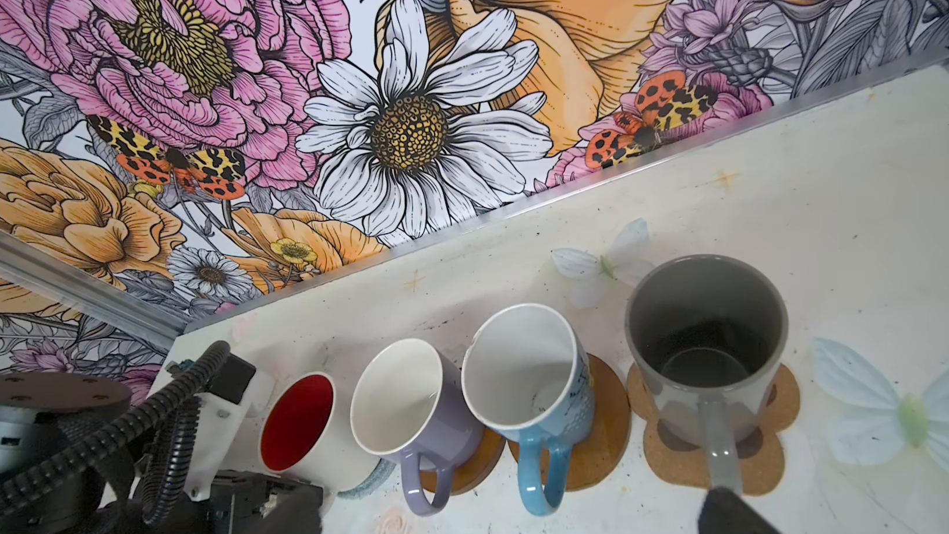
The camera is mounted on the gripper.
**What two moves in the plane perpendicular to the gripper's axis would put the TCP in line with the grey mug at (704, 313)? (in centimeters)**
Right by 13.8 centimeters, then down by 5.0 centimeters.

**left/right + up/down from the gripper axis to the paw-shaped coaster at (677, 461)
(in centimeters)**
Right by 12.6 centimeters, then down by 14.8 centimeters.

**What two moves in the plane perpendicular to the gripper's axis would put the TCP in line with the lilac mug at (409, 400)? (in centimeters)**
Left by 8.7 centimeters, then down by 16.2 centimeters.

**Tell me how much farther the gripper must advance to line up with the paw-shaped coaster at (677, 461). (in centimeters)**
13.9 centimeters.

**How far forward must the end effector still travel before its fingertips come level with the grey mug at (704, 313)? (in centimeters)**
17.1 centimeters.

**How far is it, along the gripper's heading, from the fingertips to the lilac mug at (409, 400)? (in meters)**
0.216 meters.

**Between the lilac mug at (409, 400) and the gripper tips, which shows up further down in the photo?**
The gripper tips.

